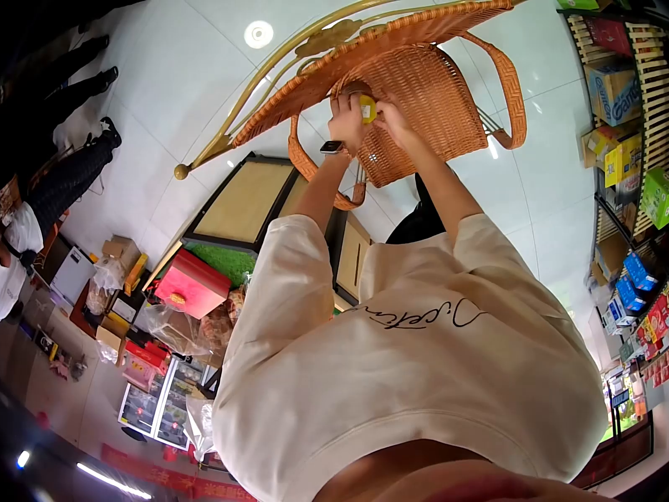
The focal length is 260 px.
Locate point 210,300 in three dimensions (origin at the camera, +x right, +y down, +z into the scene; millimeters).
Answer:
(-583, 227, 1081)

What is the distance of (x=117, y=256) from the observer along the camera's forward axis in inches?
73.51

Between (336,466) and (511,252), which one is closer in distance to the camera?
(336,466)

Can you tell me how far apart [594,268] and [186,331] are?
2.990 meters

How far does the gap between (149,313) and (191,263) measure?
0.826 metres

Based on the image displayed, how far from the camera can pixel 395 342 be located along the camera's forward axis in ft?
0.719

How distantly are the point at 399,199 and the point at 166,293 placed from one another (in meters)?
1.318

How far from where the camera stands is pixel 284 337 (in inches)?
10.71

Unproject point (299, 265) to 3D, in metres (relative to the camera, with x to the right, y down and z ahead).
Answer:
(-0.046, 0.019, 0.337)

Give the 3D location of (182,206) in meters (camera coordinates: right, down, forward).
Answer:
(-1.107, -0.318, 1.604)

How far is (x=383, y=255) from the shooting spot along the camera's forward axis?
63.0 centimetres

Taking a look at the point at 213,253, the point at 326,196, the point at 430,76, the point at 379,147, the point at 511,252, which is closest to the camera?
the point at 511,252

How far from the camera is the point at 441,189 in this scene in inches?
14.15

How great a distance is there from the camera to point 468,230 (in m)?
0.297

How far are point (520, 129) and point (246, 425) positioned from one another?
698 millimetres

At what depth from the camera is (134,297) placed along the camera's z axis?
2.155 m

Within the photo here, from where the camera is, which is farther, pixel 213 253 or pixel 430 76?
pixel 213 253

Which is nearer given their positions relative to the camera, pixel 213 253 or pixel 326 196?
pixel 326 196

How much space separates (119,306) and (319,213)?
280.4 cm

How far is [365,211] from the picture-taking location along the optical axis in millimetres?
1474

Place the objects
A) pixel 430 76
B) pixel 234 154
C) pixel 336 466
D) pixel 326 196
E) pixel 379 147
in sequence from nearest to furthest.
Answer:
pixel 336 466 → pixel 326 196 → pixel 430 76 → pixel 379 147 → pixel 234 154

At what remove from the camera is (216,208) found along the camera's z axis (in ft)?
2.995

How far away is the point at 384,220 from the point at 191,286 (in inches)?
42.77
